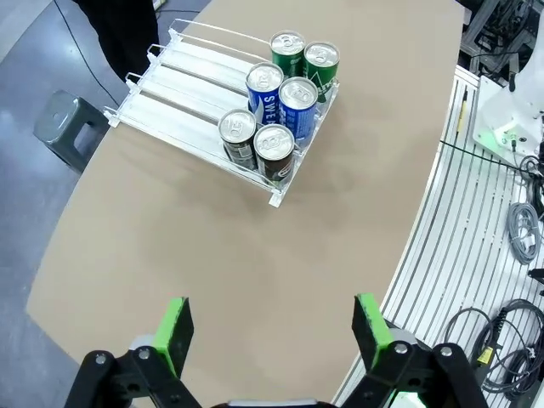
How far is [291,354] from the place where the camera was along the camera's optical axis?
44.2cm

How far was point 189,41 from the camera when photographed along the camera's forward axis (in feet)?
1.908

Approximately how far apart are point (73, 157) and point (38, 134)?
0.218 metres

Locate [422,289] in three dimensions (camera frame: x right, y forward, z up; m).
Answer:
(0.320, 0.585, -0.177)

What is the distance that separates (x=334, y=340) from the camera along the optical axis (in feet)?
1.460

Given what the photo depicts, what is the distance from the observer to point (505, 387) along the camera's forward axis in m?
0.493

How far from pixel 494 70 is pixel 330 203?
1904mm

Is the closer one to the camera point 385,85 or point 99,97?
point 385,85

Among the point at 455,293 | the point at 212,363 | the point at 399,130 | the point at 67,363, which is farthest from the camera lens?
the point at 67,363

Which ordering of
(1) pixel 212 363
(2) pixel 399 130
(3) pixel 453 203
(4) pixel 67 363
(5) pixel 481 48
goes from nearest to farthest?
1. (1) pixel 212 363
2. (2) pixel 399 130
3. (3) pixel 453 203
4. (4) pixel 67 363
5. (5) pixel 481 48

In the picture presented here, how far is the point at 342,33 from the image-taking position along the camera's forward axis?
0.575 metres

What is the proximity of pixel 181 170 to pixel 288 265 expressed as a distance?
0.801 feet

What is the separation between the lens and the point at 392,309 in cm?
57.7

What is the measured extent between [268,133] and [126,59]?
1.163m

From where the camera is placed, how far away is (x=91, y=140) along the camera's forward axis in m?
1.472

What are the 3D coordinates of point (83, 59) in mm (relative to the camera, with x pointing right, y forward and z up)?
(-1341, 1695, 1039)

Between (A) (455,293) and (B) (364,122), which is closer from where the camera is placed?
(B) (364,122)

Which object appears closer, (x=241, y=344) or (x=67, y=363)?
(x=241, y=344)

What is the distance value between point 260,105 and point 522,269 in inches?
28.91

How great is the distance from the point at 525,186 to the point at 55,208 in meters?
2.103

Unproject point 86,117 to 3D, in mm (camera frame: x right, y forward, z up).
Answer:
(-859, 1184, 409)

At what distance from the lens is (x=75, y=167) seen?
1.286 meters

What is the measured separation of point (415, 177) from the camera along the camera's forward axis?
501mm
